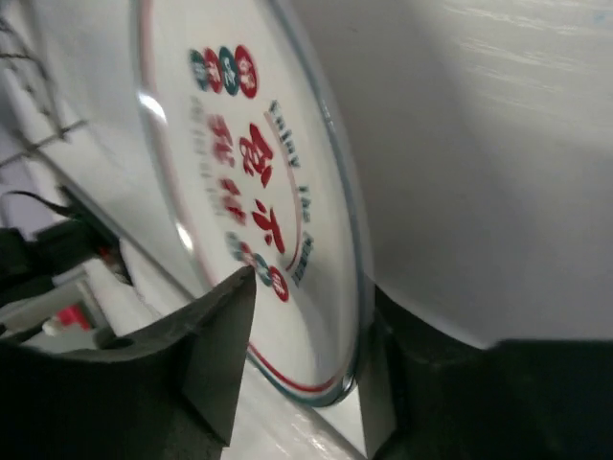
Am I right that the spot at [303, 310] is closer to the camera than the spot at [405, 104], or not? no
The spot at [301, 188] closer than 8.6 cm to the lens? no
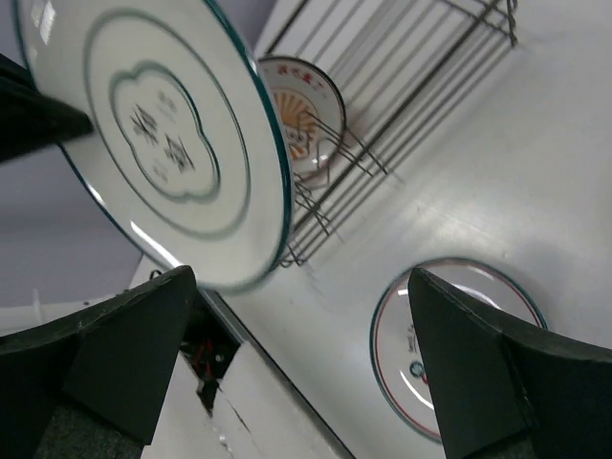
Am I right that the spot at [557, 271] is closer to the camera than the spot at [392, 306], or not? yes
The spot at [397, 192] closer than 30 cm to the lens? no
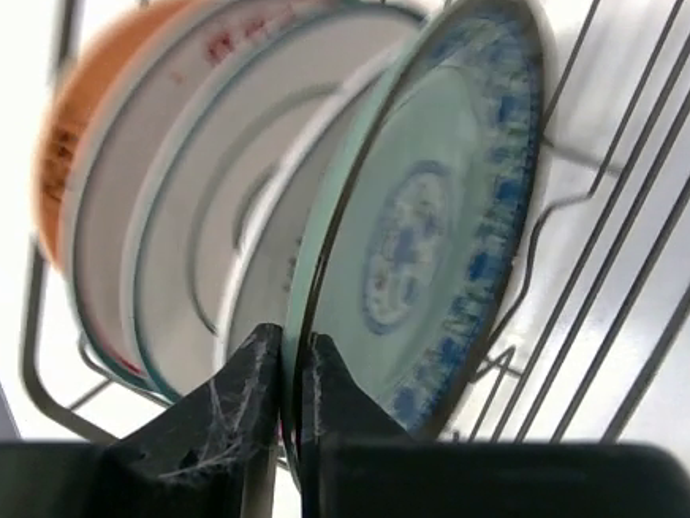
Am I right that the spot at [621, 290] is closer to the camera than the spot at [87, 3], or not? yes
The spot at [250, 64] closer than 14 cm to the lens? no
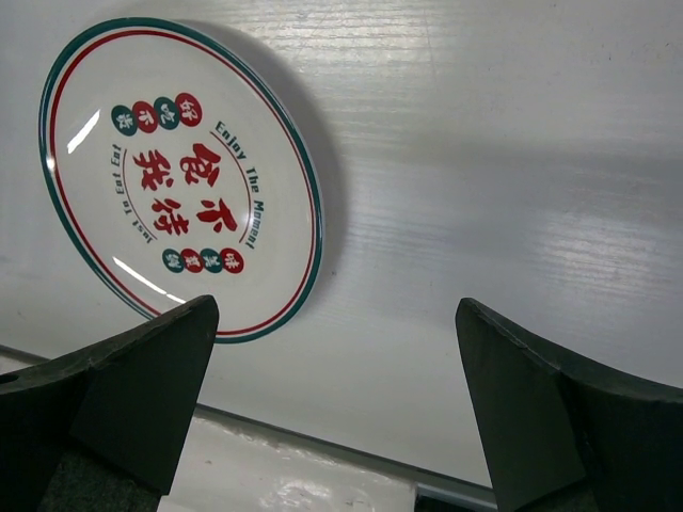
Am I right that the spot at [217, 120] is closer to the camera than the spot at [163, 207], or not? yes
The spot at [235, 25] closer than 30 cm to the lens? yes
